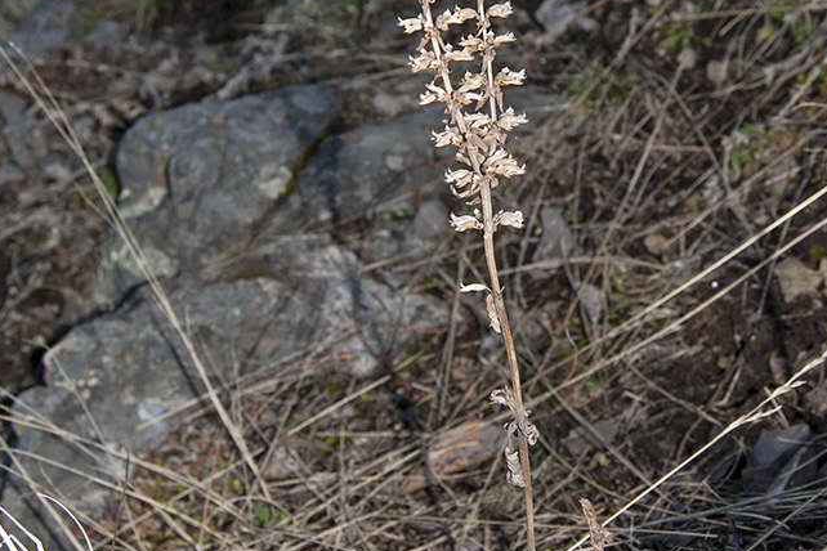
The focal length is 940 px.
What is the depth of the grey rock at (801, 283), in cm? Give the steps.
Endpoints: (790, 256), (790, 304)
Real size ≈ 12.4 cm
Apparent size = 304 - 256 = 48 px
Depth = focal length * real size / apparent size = 940 * 12.4 / 48 = 242.8 cm
